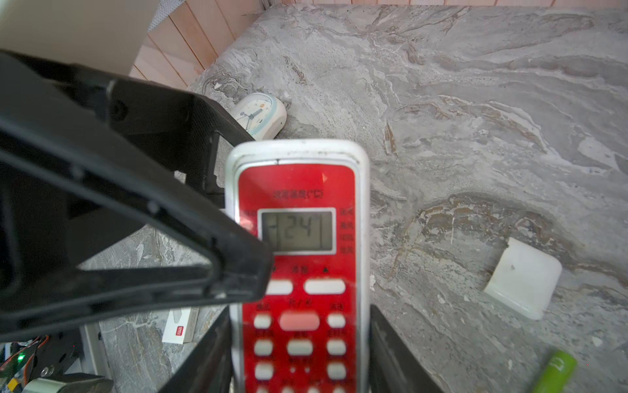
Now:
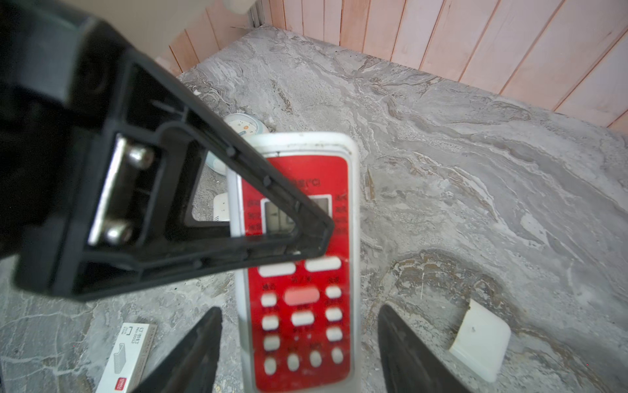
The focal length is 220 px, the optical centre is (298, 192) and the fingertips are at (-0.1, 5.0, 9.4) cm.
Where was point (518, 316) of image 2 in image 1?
[574, 251]
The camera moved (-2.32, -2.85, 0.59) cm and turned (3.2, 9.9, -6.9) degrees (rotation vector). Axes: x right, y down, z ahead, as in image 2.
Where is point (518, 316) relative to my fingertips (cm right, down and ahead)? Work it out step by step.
Same point in image 1: (574, 251)
Lens distortion: small, but non-square pixels can throw off triangulation
Estimated depth ≈ 20.9 cm
Right of the camera ≈ 21.0 cm
Down from the camera ≈ 11.1 cm
Offset = (right, down, depth) − fingertips = (21.0, 11.1, 20.9) − (-0.1, 5.0, 9.4) = (21.1, 6.1, 11.5) cm
If I closed now, would that point be between the fingertips? no
